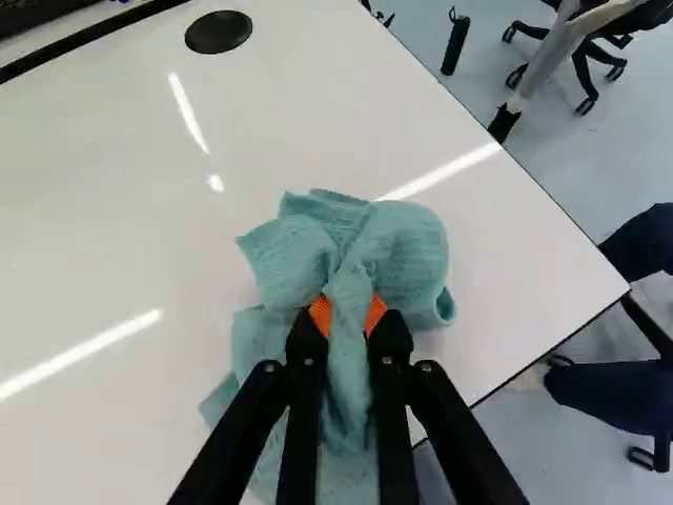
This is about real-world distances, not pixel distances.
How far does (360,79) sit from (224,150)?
0.176 meters

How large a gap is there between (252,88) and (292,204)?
21.7 cm

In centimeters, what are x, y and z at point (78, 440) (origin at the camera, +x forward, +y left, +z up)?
(17.6, 19.6, -13.1)

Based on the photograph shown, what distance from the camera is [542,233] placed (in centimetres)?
22.7

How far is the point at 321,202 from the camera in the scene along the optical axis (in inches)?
6.41

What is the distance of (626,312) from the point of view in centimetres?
96.3

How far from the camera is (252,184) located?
9.76 inches

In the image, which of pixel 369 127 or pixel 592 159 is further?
pixel 592 159

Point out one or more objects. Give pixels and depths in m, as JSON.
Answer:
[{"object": "green towel", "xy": [289, 258], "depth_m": 0.151}]

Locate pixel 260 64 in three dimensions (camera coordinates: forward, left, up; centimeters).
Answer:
(30.3, 10.4, 24.0)

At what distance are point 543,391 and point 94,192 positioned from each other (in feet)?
4.040

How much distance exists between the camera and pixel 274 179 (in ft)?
0.818

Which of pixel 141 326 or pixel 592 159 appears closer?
pixel 141 326

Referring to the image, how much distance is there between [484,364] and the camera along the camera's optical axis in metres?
0.193

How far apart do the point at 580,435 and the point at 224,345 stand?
1.199 meters

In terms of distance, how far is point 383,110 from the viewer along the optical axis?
0.906 feet

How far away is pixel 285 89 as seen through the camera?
28.9 cm

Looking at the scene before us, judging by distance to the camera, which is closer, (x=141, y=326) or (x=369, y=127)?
(x=141, y=326)
